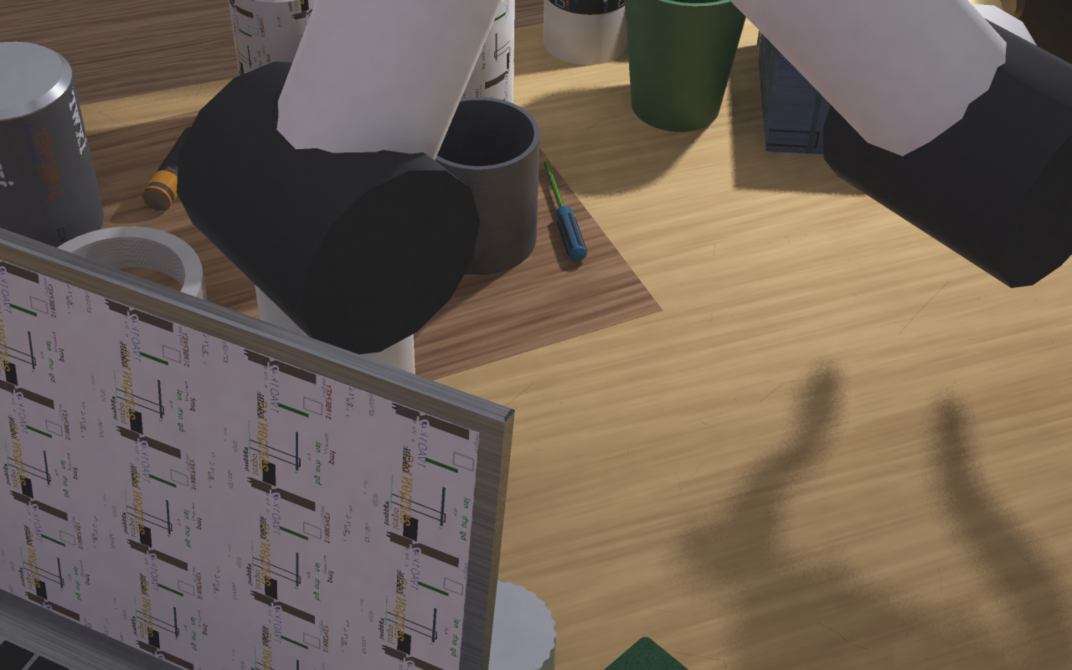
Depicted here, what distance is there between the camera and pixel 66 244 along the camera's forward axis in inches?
33.81

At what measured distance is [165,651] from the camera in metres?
0.659

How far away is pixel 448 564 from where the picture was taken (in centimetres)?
55.4

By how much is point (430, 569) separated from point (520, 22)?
198.9 cm

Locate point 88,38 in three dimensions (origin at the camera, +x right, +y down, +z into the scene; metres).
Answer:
(-0.710, -0.471, 2.395)

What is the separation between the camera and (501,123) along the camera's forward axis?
887 mm

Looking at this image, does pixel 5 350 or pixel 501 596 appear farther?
pixel 501 596

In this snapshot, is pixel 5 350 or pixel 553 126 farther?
pixel 553 126

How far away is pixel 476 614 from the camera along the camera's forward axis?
0.562 metres

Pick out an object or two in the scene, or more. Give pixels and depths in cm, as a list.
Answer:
- mug [497,185]: 84.1 cm

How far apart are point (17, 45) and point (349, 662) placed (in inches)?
17.26

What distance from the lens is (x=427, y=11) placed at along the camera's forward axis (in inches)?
22.19

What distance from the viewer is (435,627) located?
1.887 ft

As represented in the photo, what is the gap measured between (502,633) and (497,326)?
23.2 centimetres

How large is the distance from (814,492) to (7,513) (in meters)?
0.388

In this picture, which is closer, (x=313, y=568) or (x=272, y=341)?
(x=272, y=341)

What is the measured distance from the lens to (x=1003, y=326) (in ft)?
2.830

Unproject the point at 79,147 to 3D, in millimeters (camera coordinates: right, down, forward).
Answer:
(-258, -106, 855)
